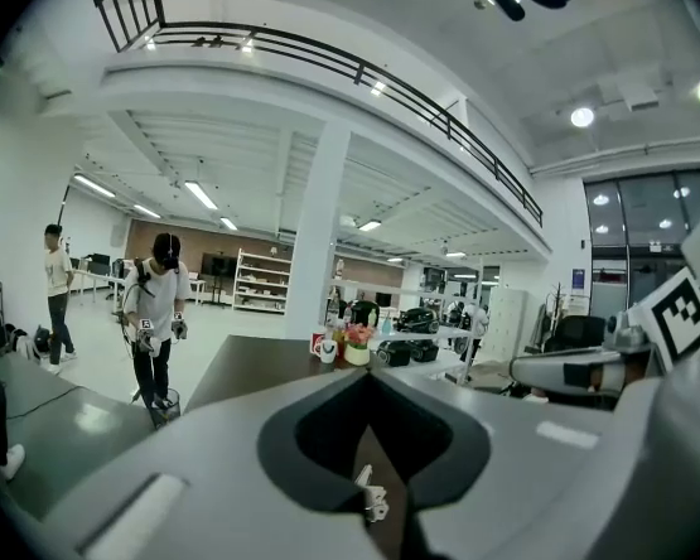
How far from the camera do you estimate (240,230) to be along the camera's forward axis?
5.022 m

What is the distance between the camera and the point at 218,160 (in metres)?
2.067

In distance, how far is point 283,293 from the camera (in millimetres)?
5451

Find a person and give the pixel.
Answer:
[157,322]

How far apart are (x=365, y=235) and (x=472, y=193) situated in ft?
4.618

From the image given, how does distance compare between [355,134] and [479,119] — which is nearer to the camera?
[355,134]

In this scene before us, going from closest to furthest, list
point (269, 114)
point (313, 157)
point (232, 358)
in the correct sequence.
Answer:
point (232, 358), point (269, 114), point (313, 157)

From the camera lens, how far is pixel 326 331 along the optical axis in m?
0.922

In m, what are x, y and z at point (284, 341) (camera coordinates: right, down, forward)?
(-0.366, 0.338, 1.012)

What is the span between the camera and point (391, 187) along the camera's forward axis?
2365 millimetres

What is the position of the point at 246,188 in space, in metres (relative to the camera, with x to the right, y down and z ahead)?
(-1.801, -1.569, 2.925)

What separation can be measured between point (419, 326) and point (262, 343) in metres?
1.355

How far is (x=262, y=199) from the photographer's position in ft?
11.164

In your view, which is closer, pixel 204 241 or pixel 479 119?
pixel 479 119

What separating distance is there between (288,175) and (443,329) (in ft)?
9.377

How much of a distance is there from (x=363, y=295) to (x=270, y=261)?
3.066 meters

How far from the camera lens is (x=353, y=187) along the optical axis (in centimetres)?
255.5

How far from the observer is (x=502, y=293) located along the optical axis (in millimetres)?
3781
